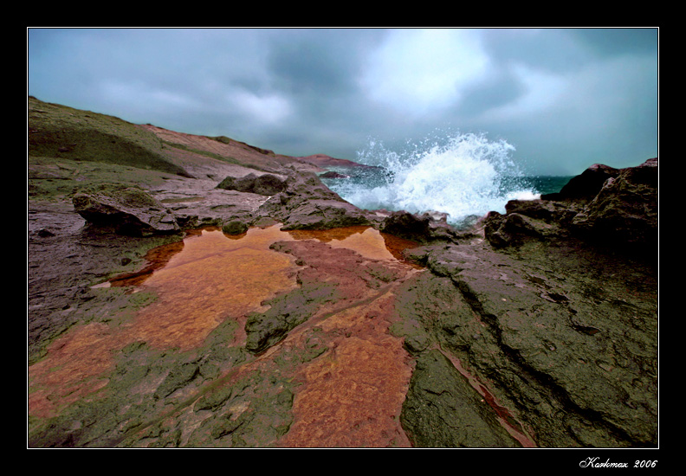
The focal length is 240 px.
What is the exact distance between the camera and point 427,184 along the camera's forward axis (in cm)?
1020

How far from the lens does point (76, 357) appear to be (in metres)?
1.84

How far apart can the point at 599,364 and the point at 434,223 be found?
487cm

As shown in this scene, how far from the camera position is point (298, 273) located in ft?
10.9

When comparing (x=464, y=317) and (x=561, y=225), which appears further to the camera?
(x=561, y=225)

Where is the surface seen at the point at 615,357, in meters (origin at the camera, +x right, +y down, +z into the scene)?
(1.88, 0.83, 1.67)

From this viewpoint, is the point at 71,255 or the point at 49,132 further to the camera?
the point at 49,132

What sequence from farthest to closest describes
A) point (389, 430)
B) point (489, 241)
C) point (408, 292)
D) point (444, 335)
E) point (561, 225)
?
point (489, 241), point (561, 225), point (408, 292), point (444, 335), point (389, 430)

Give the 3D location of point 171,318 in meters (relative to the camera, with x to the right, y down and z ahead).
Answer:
(-1.65, 0.78, 2.32)

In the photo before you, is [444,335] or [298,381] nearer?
[298,381]

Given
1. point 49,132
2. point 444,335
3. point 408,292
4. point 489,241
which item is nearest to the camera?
point 444,335

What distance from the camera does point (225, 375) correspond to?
5.77 ft

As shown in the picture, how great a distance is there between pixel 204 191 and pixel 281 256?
774 cm

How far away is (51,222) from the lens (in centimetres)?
442

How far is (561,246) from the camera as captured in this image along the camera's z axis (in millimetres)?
3209

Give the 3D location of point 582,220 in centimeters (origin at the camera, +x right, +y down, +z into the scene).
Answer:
(298, -22, 301)

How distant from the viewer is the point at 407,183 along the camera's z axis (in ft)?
35.9

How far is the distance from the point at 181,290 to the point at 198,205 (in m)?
5.38

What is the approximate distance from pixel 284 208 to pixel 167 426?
6.37 m

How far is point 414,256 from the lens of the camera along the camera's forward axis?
3.98 m

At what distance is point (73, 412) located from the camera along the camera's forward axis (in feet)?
4.72

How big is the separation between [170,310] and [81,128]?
15.5 metres

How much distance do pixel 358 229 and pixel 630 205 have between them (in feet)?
14.5
